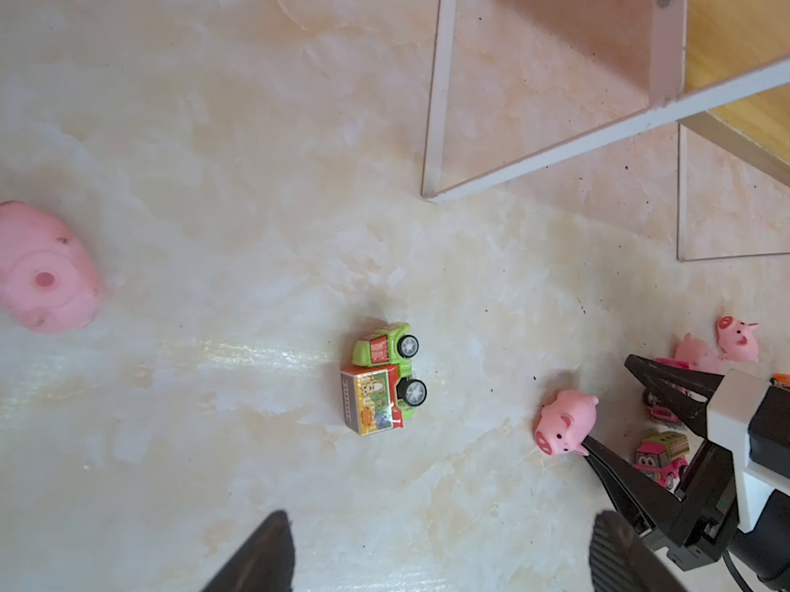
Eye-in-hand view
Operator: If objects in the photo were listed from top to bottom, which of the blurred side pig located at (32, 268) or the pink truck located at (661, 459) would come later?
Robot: The pink truck.
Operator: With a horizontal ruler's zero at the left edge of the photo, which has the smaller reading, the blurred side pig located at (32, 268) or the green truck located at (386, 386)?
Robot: The blurred side pig.
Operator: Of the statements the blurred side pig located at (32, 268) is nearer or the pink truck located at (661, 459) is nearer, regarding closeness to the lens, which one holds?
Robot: The blurred side pig is nearer.
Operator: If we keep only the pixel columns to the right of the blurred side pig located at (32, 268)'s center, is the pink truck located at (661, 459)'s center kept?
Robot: Yes.
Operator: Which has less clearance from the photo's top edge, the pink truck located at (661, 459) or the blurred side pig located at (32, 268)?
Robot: The blurred side pig.
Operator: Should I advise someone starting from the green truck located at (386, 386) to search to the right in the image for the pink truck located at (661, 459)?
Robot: Yes.
